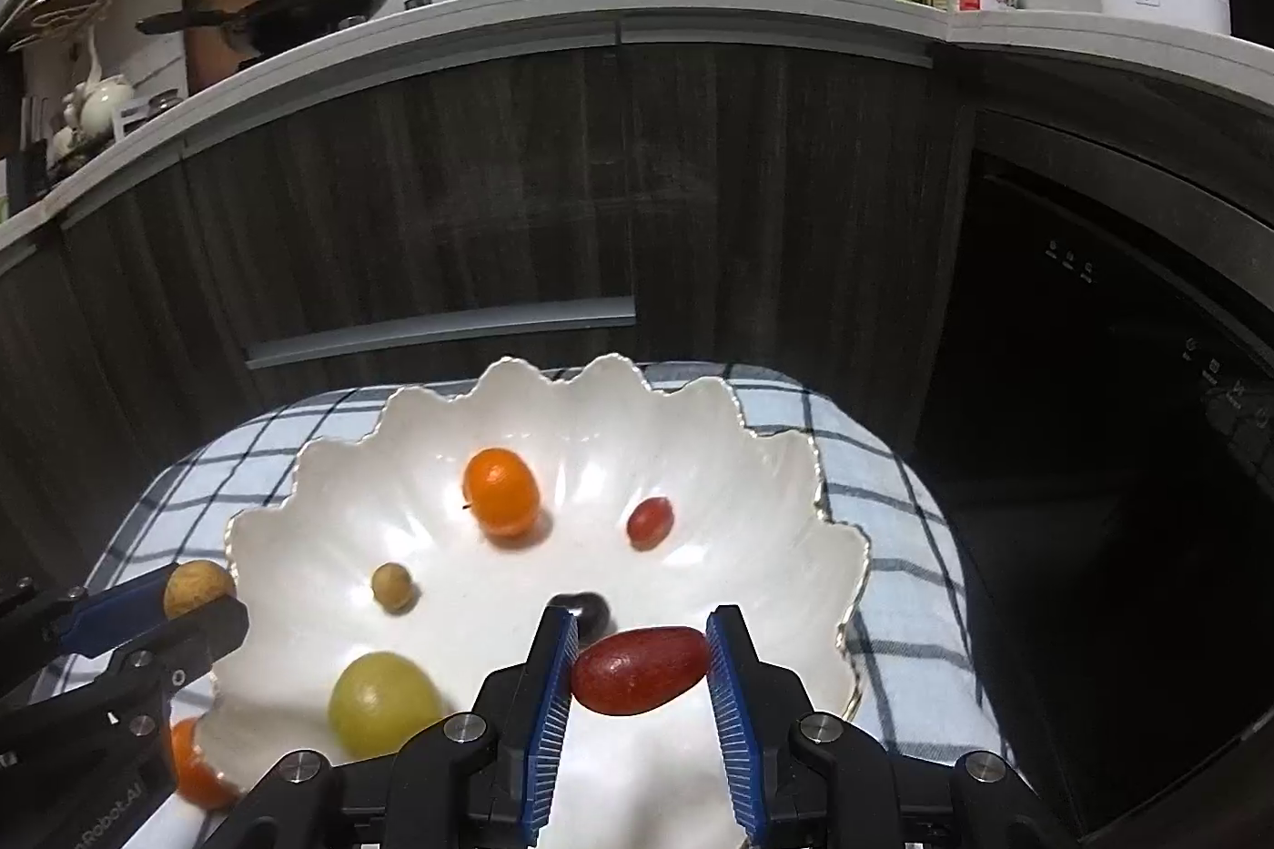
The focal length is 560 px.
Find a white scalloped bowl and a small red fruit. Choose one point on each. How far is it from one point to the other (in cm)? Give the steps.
White scalloped bowl: at (751, 482), depth ≈ 25.8 cm
Small red fruit: at (651, 520), depth ≈ 28.1 cm
Gap across the image ≈ 5.0 cm
Depth gap = 28.1 − 25.8 = 2.3 cm
Straight-line distance = √(gap across the image² + depth gap²) = √(5.0² + 2.3²) = 5.5 cm
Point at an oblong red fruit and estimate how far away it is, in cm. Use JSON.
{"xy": [639, 669], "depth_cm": 10.4}
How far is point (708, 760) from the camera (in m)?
0.188
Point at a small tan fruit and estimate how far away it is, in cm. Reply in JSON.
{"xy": [391, 587], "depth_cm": 25.3}
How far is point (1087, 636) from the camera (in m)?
0.393
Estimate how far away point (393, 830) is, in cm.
5.1
